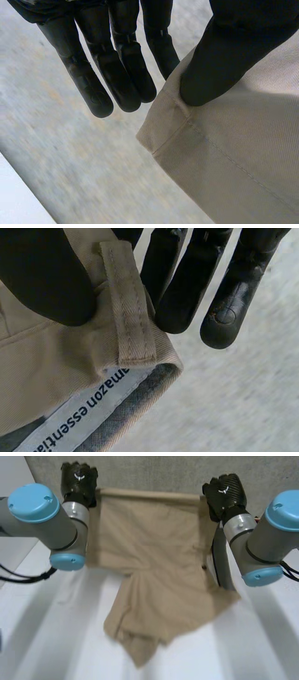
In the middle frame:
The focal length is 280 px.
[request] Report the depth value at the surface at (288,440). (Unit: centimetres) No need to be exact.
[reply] 50 cm
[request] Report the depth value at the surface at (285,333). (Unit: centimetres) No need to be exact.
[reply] 53 cm
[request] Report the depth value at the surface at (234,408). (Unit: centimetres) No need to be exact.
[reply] 51 cm
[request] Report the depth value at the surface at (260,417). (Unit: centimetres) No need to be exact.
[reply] 51 cm
